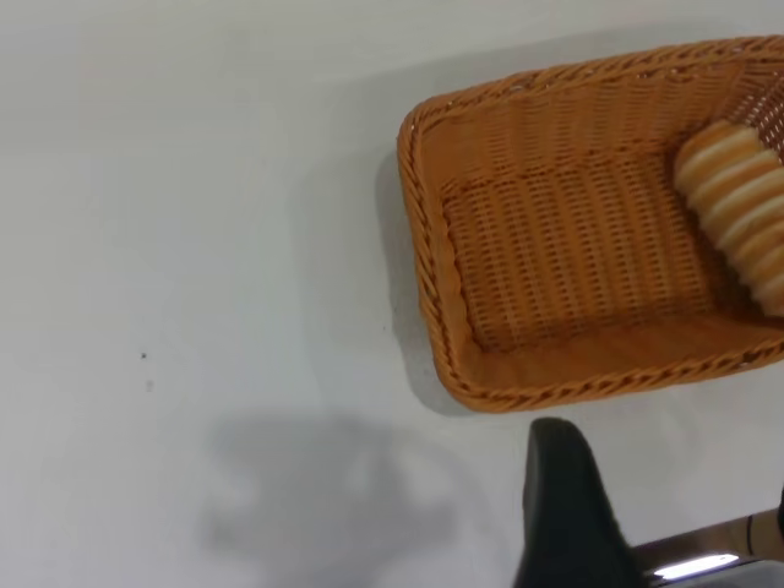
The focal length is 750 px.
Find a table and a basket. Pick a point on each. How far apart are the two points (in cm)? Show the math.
Table: pixel (185, 245), depth ≈ 53.2 cm
Basket: pixel (576, 259), depth ≈ 53.6 cm
Difference in the image plane ≈ 27.7 cm
Depth difference = 53.6 - 53.2 = 0.4 cm
Total distance = √(difference in the image plane² + depth difference²) = √(27.7² + 0.4²) = 27.7 cm
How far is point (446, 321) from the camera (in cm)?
44.2
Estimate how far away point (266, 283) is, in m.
0.532
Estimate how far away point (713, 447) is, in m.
0.538
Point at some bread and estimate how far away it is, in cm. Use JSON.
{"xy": [739, 207], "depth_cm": 49.5}
